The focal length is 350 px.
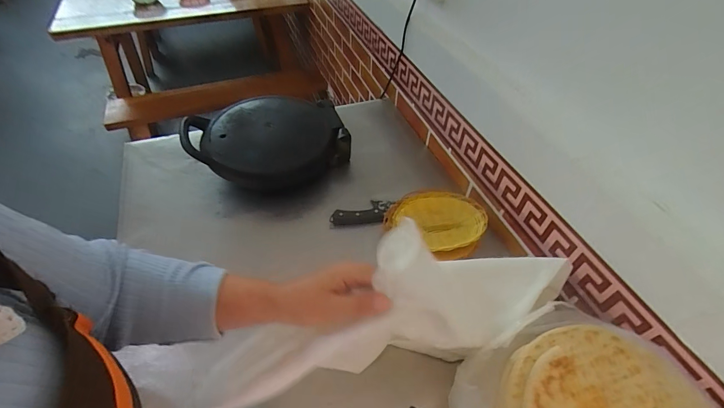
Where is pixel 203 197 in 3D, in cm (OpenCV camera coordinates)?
(-38.3, -1.5, 84.4)

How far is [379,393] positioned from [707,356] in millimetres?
456

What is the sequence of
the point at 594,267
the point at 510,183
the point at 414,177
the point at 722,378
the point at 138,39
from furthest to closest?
the point at 138,39 → the point at 414,177 → the point at 510,183 → the point at 594,267 → the point at 722,378

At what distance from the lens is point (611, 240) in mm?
559

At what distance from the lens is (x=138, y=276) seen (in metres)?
0.370

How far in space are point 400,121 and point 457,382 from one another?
2.458 ft

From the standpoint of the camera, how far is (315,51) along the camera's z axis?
183.2 centimetres

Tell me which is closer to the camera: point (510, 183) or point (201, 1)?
point (510, 183)

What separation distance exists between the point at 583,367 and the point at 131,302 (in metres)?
0.569

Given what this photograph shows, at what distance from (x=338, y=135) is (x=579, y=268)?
599mm

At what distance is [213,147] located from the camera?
85.1cm

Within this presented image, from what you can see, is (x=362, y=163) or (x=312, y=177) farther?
(x=362, y=163)

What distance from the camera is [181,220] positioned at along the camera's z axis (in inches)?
31.97

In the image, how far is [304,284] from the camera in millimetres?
377

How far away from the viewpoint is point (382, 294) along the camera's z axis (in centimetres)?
35.3

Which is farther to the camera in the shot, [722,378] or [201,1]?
[201,1]

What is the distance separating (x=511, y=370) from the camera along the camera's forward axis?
485 millimetres

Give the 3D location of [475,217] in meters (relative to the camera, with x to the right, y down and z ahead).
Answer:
(0.240, 0.028, 0.736)

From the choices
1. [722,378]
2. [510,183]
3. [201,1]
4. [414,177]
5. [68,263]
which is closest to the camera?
[68,263]

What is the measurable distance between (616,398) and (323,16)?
165.0 centimetres

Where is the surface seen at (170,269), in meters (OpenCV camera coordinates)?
(-0.214, 0.073, 0.388)

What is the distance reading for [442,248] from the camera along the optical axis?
0.706 meters

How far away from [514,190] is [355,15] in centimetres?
86.8
